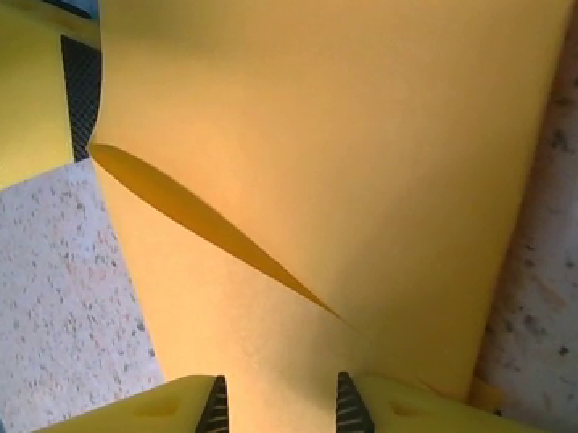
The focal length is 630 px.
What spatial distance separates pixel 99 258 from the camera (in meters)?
0.19

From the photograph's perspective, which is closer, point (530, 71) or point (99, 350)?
point (530, 71)

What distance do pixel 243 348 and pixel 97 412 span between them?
39 millimetres

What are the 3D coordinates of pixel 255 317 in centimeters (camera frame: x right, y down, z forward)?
(-0.6, 1.7, 11.0)

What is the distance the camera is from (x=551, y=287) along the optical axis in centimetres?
7.6

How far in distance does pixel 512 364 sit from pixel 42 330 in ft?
0.66

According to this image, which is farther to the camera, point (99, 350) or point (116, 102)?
point (99, 350)

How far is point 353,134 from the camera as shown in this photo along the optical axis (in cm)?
8.6

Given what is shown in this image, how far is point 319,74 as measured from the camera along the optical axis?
0.290 feet

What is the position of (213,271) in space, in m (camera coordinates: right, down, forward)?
(-0.014, 0.010, 0.116)

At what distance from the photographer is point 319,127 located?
9.0 centimetres

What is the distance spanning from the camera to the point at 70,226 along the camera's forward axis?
20.3cm

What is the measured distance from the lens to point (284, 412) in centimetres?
10.9

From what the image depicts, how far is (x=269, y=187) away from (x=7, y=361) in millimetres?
238

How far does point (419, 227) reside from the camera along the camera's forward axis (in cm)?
8.2

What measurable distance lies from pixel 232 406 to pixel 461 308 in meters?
0.06

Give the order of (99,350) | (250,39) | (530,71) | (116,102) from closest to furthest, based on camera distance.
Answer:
(530,71)
(250,39)
(116,102)
(99,350)

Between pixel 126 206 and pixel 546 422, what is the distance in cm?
9.2

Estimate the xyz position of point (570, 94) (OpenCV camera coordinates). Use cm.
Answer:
(3.2, -1.4, 7.0)

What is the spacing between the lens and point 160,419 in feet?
0.25

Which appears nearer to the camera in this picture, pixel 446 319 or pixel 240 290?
pixel 446 319

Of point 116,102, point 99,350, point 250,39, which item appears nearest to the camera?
point 250,39

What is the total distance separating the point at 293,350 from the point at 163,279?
0.04m
